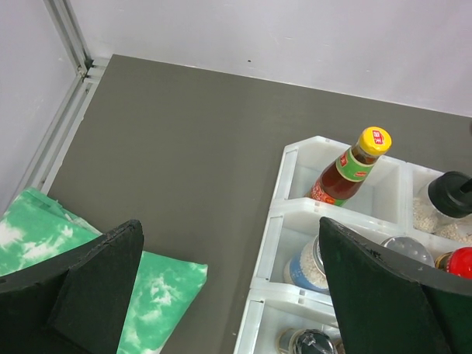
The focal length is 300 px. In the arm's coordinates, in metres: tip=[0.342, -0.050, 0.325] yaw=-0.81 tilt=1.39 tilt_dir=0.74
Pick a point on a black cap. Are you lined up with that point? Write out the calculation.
Black cap: at (450, 192)
Where the gripper would land if lowered vertically: (206, 311)
Offset right in the picture ≈ 0.317 m
Offset up in the picture ≈ 0.137 m
Picture right, in the arm's axes = (cos(yaw), sin(yaw)) = (cos(-0.81), sin(-0.81)) = (0.689, -0.724)
Picture up, in the arm's axes = (-sin(yaw), cos(yaw)) = (0.724, 0.689)
Move = offset right × picture right + offset up × picture up = 0.317 × (0.689, -0.724) + 0.137 × (0.724, 0.689) = (0.318, -0.135) m
Goal = tip + move = (0.342, -0.050) + (0.318, -0.135) = (0.660, -0.185) m
Distance to move = √(0.318² + (-0.135)²) = 0.345 m
Lined up (within 0.02 m)? 0.345 ≥ 0.02, so no
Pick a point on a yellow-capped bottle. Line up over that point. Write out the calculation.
Yellow-capped bottle: at (343, 178)
Where the gripper would land if lowered vertically: (206, 311)
Offset right in the picture ≈ 0.162 m
Offset up in the picture ≈ 0.143 m
Picture right, in the arm's axes = (cos(yaw), sin(yaw)) = (cos(-0.81), sin(-0.81)) = (0.689, -0.724)
Picture up, in the arm's axes = (-sin(yaw), cos(yaw)) = (0.724, 0.689)
Move = offset right × picture right + offset up × picture up = 0.162 × (0.689, -0.724) + 0.143 × (0.724, 0.689) = (0.215, -0.019) m
Goal = tip + move = (0.342, -0.050) + (0.215, -0.019) = (0.557, -0.069) m
Distance to move = √(0.215² + (-0.019)²) = 0.216 m
Lined up to begin with (within 0.02 m)? 0.216 ≥ 0.02, so no
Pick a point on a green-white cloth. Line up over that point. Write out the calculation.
Green-white cloth: at (36, 229)
Where the gripper would land if lowered vertically: (206, 311)
Offset right in the picture ≈ -0.228 m
Offset up in the picture ≈ 0.088 m
Picture right, in the arm's axes = (cos(yaw), sin(yaw)) = (cos(-0.81), sin(-0.81)) = (0.689, -0.724)
Picture up, in the arm's axes = (-sin(yaw), cos(yaw)) = (0.724, 0.689)
Move = offset right × picture right + offset up × picture up = -0.228 × (0.689, -0.724) + 0.088 × (0.724, 0.689) = (-0.093, 0.226) m
Goal = tip + move = (0.342, -0.050) + (-0.093, 0.226) = (0.249, 0.176) m
Distance to move = √((-0.093)² + 0.226²) = 0.244 m
Lined up to begin with (within 0.02 m)? 0.244 ≥ 0.02, so no
